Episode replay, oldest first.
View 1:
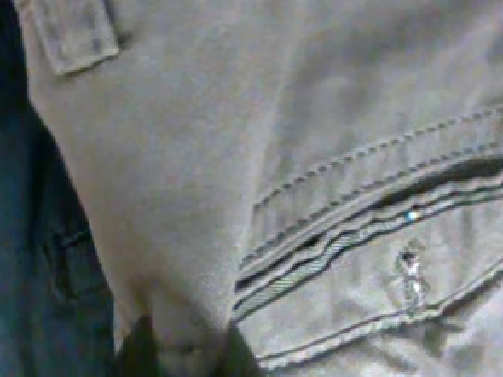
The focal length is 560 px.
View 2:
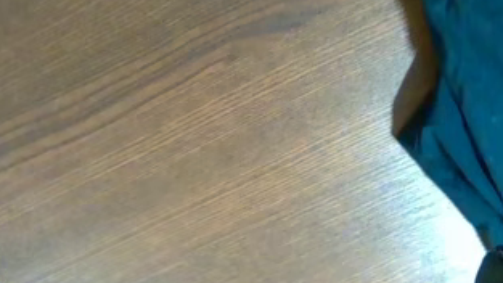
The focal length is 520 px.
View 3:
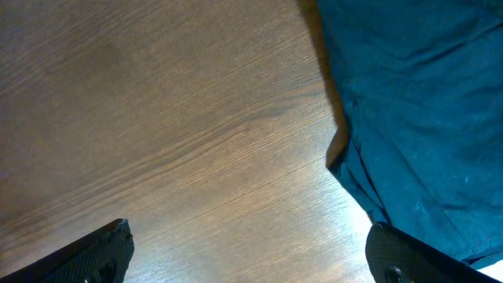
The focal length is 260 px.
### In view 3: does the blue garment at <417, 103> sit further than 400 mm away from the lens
no

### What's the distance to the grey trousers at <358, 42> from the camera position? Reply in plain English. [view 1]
From the look of it, the grey trousers at <358, 42> are 108 mm from the camera.

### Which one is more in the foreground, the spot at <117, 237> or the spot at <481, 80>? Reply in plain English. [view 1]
In the depth comparison of the spot at <117, 237> and the spot at <481, 80>, the closer one is the spot at <117, 237>.

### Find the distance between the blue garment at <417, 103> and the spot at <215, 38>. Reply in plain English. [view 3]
The 3D distance between the blue garment at <417, 103> and the spot at <215, 38> comes to 239 mm.

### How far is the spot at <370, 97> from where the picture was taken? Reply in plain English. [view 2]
The spot at <370, 97> appears at a camera distance of 322 mm.

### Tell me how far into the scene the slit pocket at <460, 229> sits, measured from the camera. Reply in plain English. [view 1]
The depth of the slit pocket at <460, 229> is 127 mm.

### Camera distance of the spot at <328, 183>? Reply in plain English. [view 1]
Seen from the camera, the spot at <328, 183> lies at a depth of 107 mm.

